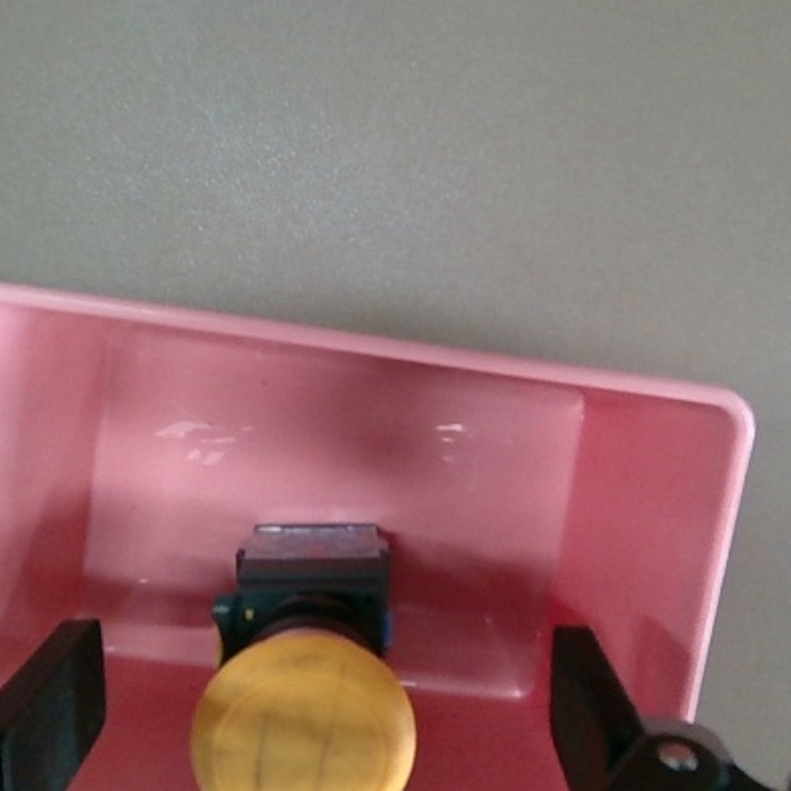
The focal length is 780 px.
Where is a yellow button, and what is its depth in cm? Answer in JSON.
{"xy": [303, 723], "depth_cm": 13.1}
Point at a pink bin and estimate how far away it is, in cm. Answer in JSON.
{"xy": [120, 438], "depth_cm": 20.4}
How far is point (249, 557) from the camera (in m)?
0.186
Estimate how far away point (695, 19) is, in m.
0.202
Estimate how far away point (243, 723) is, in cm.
13.0
